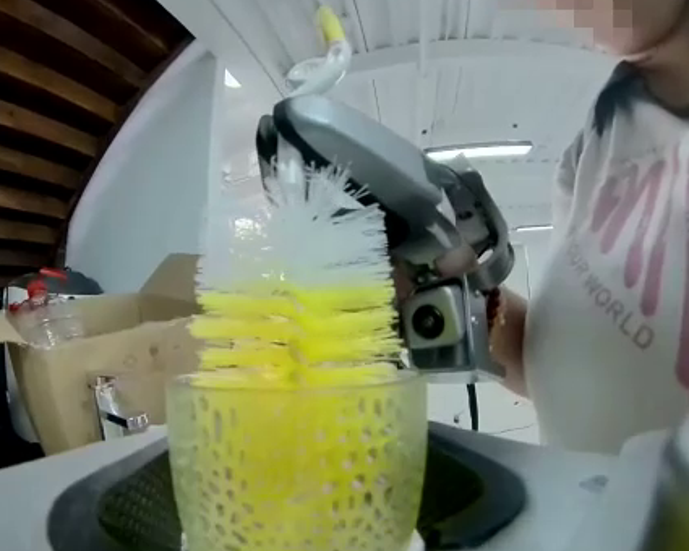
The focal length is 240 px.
Tell me the distance from the viewpoint to pixel (315, 247). I need it in centimetres. Use a full sentence. In camera coordinates, pixel (315, 247) has a depth of 7.4 cm.
Tell which is farther away: pixel (313, 226) or pixel (414, 357). Use a full sentence. Looking at pixel (313, 226) and pixel (414, 357), the one further back is pixel (414, 357).
At what distance from the camera does pixel (498, 217) appear (centimetres)? Use a full sentence. The distance between the camera and pixel (498, 217) comes out to 15.4 cm.
Not the pixel distance, the real one: how far is pixel (414, 357) from pixel (308, 258) (centimetres)? Tell me briefly. Straight-line distance, pixel (414, 357) to pixel (308, 258): 10.2 cm.
Camera-to-pixel (308, 258) range (centimetres)? Use a full sentence. The camera is separated from pixel (308, 258) by 7.2 cm.
Give me the range from the camera to pixel (333, 237). I need it in centimetres. Use a full sentence. Pixel (333, 237) is at a depth of 7.6 cm.
Pixel (234, 250) is how far from the camera (centimetres)? Use a full sentence. Relative to the camera, pixel (234, 250) sits at a depth of 6.9 cm.
Measure how far pixel (234, 250) and pixel (333, 237) are from each other. I need it in centimetres. Use a full sentence. distance from pixel (234, 250) to pixel (333, 237) is roughly 3.1 cm
